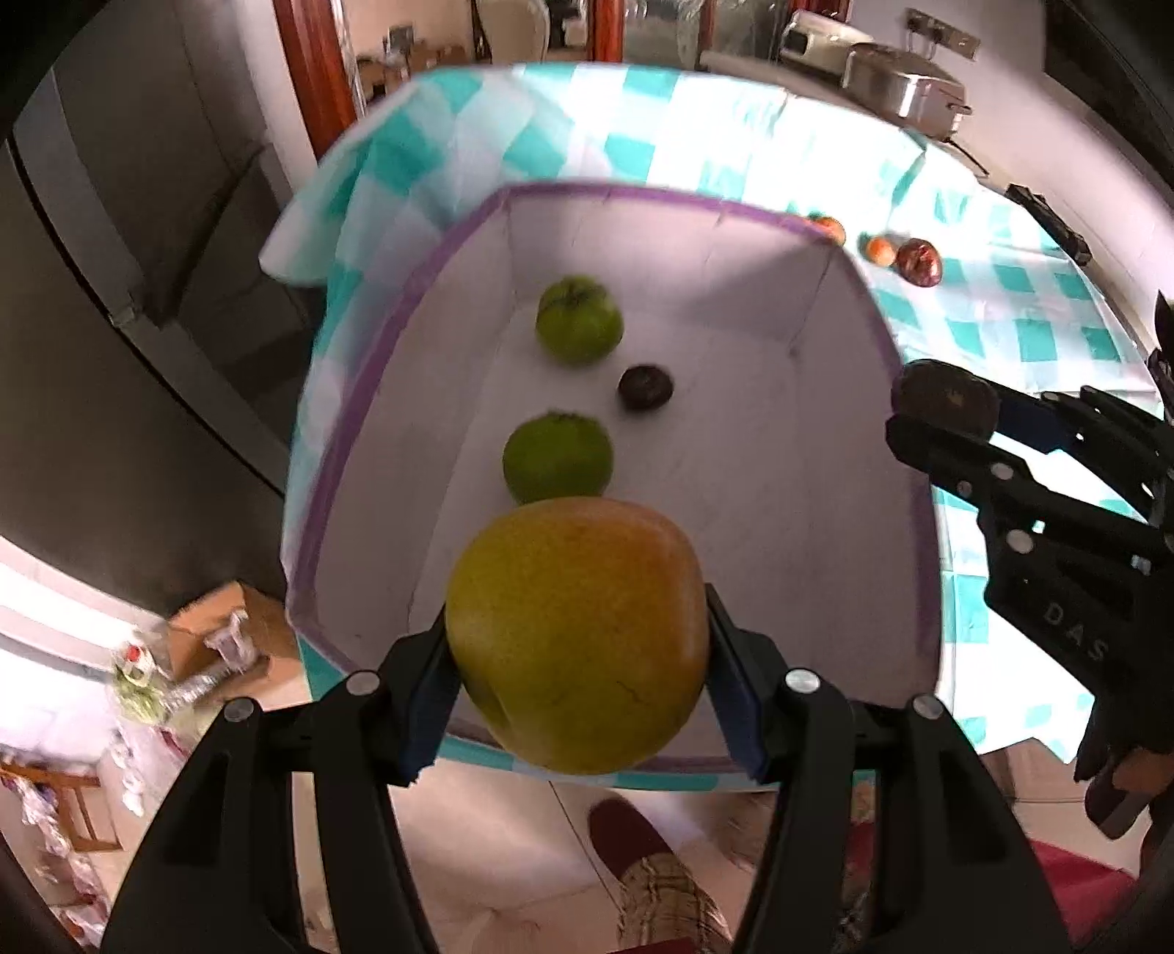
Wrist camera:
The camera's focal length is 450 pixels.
- How does the yellow-orange mango at (580, 632) compare with the big white box at (734, 309) in distance from the camera? Answer farther or closer.
- Closer.
- Judging by the image, which way, down or up, should the small dark fruit at (644, 387) go to reach the yellow-orange mango at (580, 632)?
- Down.
- Relative to the small dark fruit at (644, 387), is the yellow-orange mango at (580, 632) farther from or closer to the camera?
- Closer.
- Is the small dark fruit at (644, 387) less wide than 6.7 centimeters?
- Yes.
